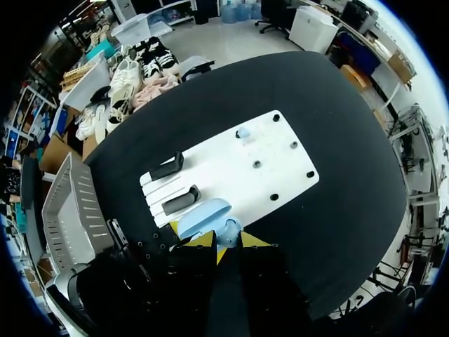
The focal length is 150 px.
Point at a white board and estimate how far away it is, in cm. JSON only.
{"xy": [219, 165], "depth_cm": 24.4}
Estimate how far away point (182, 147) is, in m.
0.26
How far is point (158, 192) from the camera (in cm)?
23.9
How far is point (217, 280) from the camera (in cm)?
21.8
